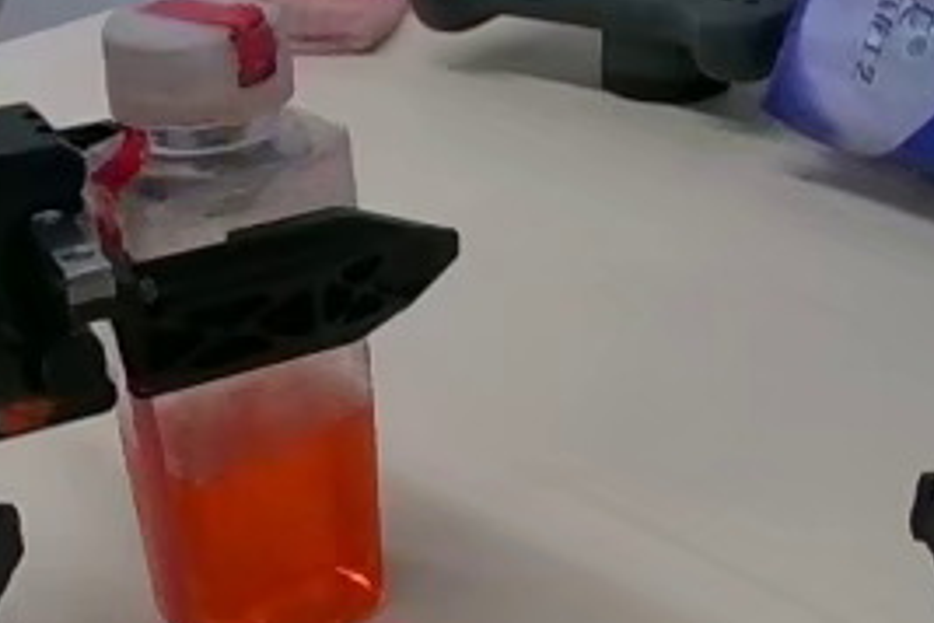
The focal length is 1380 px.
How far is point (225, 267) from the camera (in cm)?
27.2
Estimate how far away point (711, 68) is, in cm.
60.2
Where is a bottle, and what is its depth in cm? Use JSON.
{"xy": [253, 467], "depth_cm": 31.4}
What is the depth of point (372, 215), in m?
0.279
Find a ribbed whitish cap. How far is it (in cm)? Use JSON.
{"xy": [190, 61], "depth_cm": 27.2}
